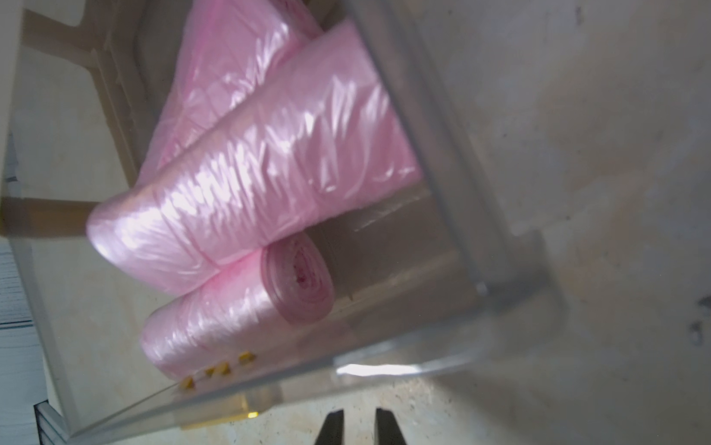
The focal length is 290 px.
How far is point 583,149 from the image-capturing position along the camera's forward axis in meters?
0.08

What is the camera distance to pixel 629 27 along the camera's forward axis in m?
0.07

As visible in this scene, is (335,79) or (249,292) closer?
(335,79)

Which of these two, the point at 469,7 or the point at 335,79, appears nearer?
the point at 335,79

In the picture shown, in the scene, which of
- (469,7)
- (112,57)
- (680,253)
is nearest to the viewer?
(680,253)

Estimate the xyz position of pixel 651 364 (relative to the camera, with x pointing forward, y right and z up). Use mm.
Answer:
(68, 74, -33)

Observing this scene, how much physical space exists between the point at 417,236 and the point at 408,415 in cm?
6.4

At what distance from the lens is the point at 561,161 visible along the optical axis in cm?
7.8

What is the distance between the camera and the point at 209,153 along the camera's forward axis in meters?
0.08

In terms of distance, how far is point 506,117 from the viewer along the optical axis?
0.09 metres

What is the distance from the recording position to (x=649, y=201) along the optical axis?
0.07 m

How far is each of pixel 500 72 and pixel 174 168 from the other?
0.321 feet

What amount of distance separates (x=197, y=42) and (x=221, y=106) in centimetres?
2.1

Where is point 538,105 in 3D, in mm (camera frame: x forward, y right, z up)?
(81, 50, 29)

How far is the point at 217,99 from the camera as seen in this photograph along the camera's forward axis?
3.73 inches

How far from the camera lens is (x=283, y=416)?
0.15 metres

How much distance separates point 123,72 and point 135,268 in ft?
0.50

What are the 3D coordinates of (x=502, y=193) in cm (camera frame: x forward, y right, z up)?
(8.6, 4.4, 0.8)

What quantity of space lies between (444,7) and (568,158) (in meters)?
0.06

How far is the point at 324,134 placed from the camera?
0.230 feet

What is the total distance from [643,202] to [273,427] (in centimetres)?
18.0

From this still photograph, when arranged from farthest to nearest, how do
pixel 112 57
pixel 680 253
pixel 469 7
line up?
1. pixel 112 57
2. pixel 469 7
3. pixel 680 253
